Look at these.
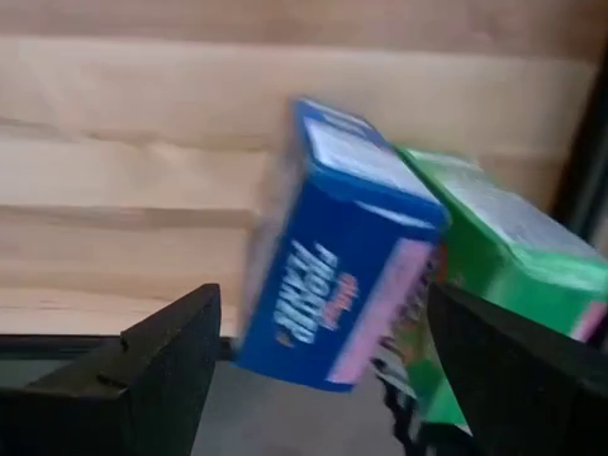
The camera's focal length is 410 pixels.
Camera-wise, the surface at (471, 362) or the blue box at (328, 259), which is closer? The surface at (471, 362)
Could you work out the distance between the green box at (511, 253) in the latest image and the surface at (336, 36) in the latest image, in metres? 0.137m
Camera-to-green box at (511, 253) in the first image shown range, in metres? 0.122m
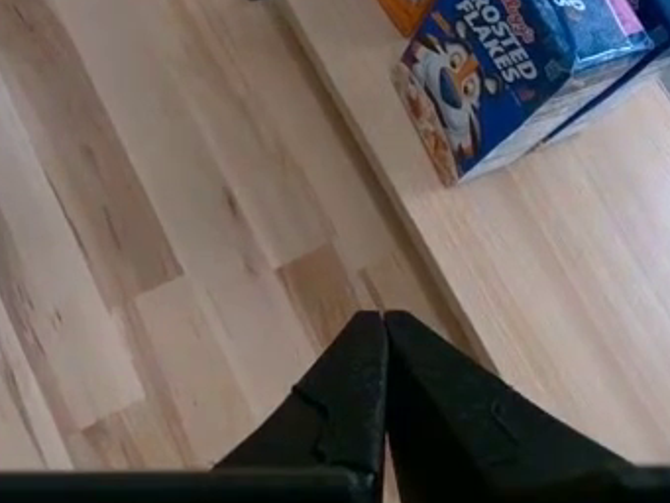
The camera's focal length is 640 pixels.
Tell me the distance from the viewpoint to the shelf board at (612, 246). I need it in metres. 0.362m
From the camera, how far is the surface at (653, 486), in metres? 0.036m
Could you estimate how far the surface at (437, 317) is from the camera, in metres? 0.376m
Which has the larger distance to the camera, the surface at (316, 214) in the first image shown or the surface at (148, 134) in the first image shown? The surface at (148, 134) in the first image shown
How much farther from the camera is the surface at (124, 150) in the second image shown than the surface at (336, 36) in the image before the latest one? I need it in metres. 0.158m
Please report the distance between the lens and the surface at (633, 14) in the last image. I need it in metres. 0.253m
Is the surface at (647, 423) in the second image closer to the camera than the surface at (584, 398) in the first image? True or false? False
